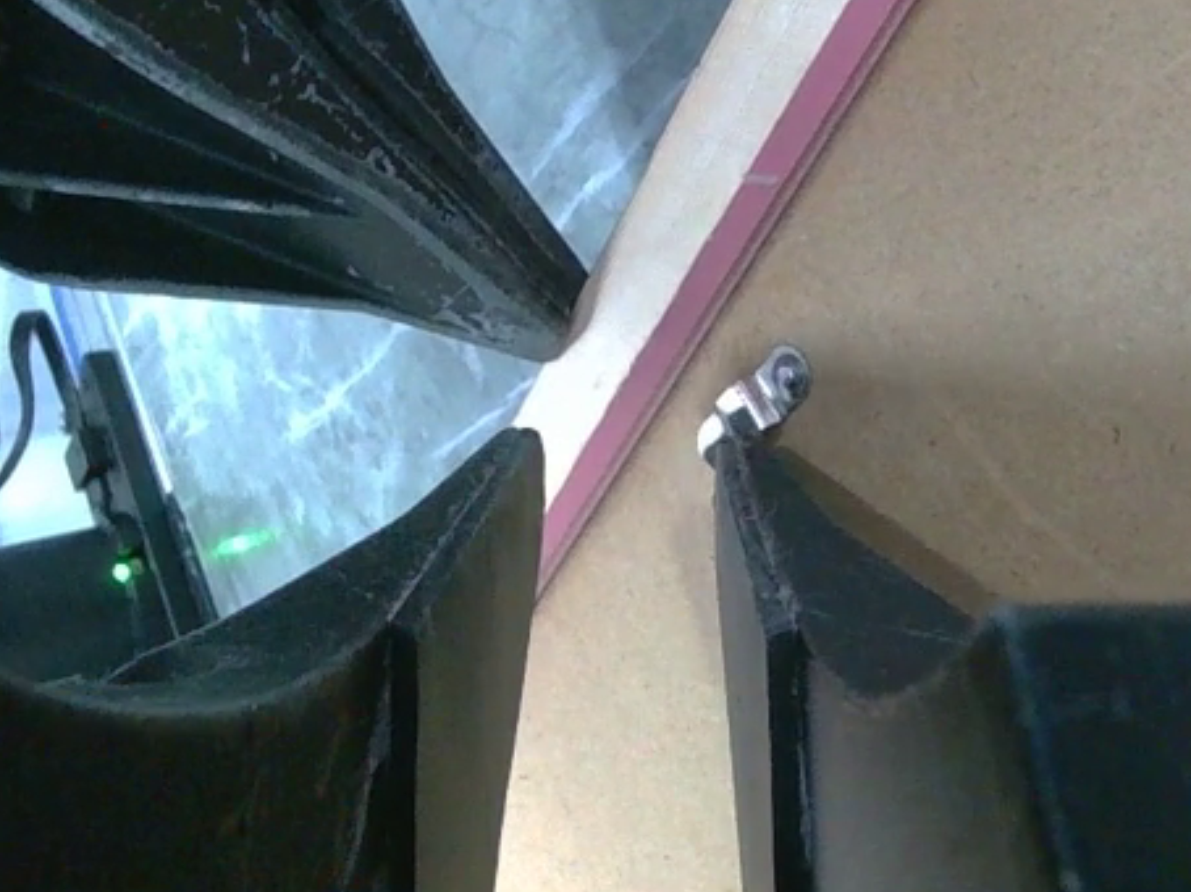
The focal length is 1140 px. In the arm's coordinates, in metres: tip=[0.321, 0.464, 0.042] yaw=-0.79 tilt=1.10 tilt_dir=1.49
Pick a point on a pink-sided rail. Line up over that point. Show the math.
Pink-sided rail: at (864, 9)
Going straight down, the gripper lands at: (722, 437)
Error right in the image ≈ 0.032 m
Error up in the image ≈ 0.055 m
Image right, in the arm's axes = (cos(yaw), sin(yaw)) = (cos(-0.79), sin(-0.79)) = (0.704, -0.710)
Image up, in the arm's axes = (-sin(yaw), cos(yaw)) = (0.710, 0.704)
Move = error right * image right + error up * image up = 0.032 * (0.704, -0.710) + 0.055 * (0.710, 0.704) = (0.062, 0.016) m
Goal = tip + move = (0.321, 0.464) + (0.062, 0.016) = (0.383, 0.480) m
Distance to move = sqrt(0.062^2 + 0.016^2) = 0.064 m
Lined up before the move (within 0.02 m)? 0.064 >= 0.02, so no
